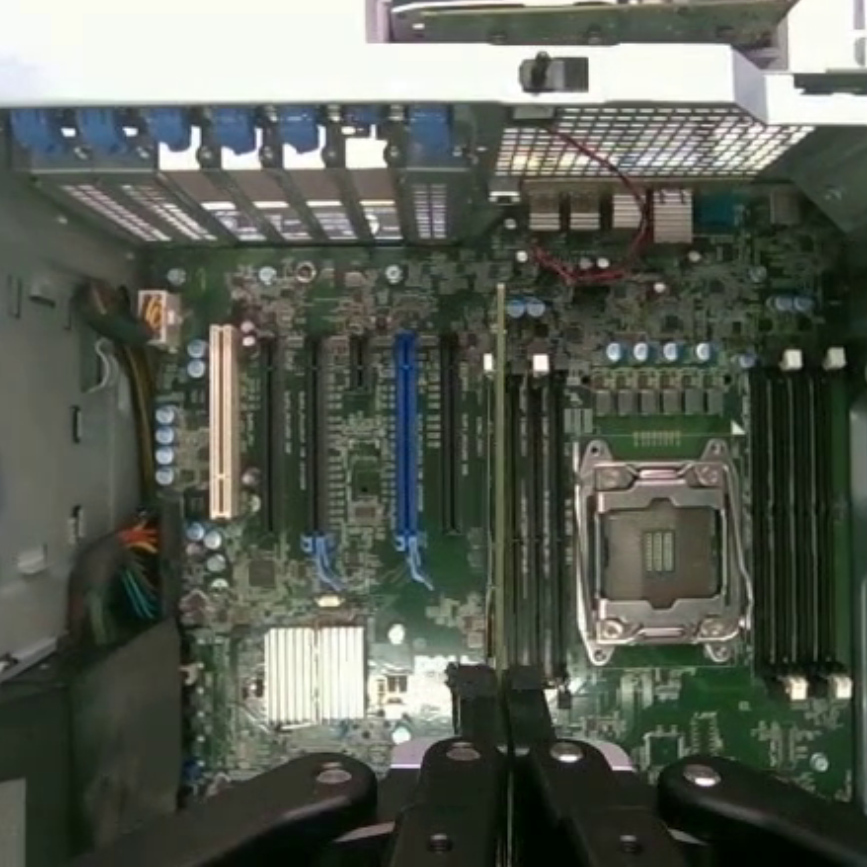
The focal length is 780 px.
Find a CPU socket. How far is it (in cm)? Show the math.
Location: (662, 571)
Edges: (661, 461), (665, 643)
Apparent span = sqrt((665 - 661)**2 + (643 - 461)**2) = 182 px
Real span ~ 8.3 cm
Distance = focal length * real span / apparent span = 780 * 8.3 / 182 = 35.6 cm
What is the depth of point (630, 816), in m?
0.090
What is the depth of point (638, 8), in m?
0.303
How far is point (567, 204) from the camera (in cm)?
35.4
